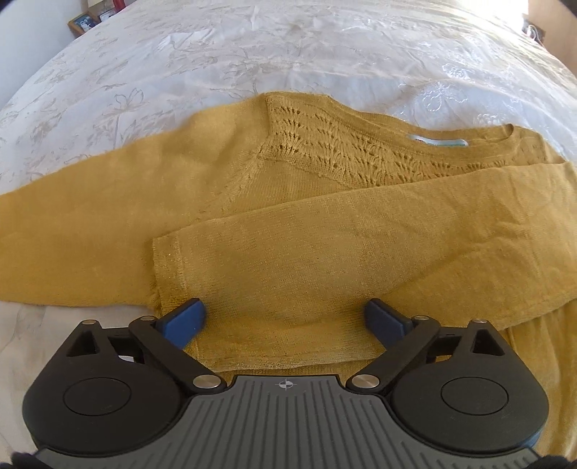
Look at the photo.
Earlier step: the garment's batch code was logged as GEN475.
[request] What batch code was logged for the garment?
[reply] The batch code logged for the garment was GEN475.
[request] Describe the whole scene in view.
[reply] A mustard-yellow knit garment lies on a pale, quilted-looking fabric surface, with one sleeve stretched out to the left and another part folded across the body. A black gripper with two blue-tipped fingers reaches in from the bottom of the view, with its tips at the folded fabric.
[request] depth of pixel (213, 315)
Give it in centimetres. Leave out the unit.
[reply] 12.8
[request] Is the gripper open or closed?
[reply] The gripper is open, with its two fingertips spread apart.
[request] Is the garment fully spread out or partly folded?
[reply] The garment is partly folded, with part of it laid across its body.
